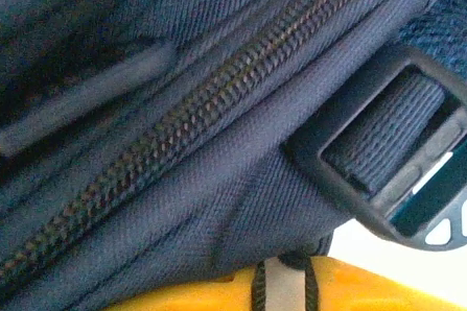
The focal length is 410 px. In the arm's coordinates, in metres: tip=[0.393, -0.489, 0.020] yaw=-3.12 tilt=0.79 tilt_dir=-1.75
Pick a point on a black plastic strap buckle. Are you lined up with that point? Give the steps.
Black plastic strap buckle: pixel (412, 166)
Spot straight below the gripper: (281, 275)
Gap right in the picture ≈ 0.017 m
Gap up in the picture ≈ 0.020 m
Picture right, in the arm's axes = (cos(yaw), sin(yaw)) = (cos(-3.12), sin(-3.12)) = (-1.000, -0.022)
Picture up, in the arm's axes = (-sin(yaw), cos(yaw)) = (0.022, -1.000)
Move = gap right × picture right + gap up × picture up = 0.017 × (-1.000, -0.022) + 0.020 × (0.022, -1.000) = (-0.017, -0.020) m
Goal = tip + move = (0.393, -0.489) + (-0.017, -0.020) = (0.376, -0.509) m
Distance to move = √((-0.017)² + (-0.020)²) = 0.026 m
Lined up (within 0.02 m)? 0.026 ≥ 0.02, so no
